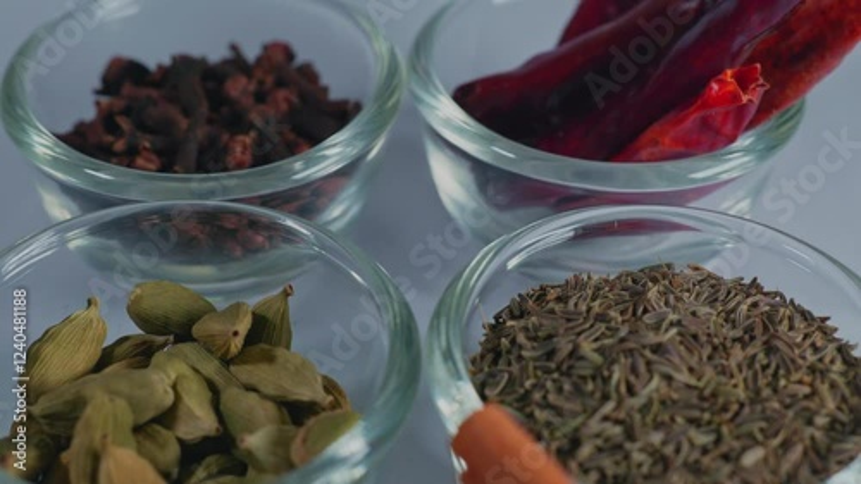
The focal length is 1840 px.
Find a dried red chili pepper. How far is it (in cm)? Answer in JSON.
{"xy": [703, 119], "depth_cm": 26.4}
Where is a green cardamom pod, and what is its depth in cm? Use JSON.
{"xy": [114, 383], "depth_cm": 22.8}
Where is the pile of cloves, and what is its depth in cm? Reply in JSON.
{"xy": [209, 114], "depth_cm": 28.7}
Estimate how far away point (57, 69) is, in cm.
29.2
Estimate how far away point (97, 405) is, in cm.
22.2
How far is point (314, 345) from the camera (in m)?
0.251
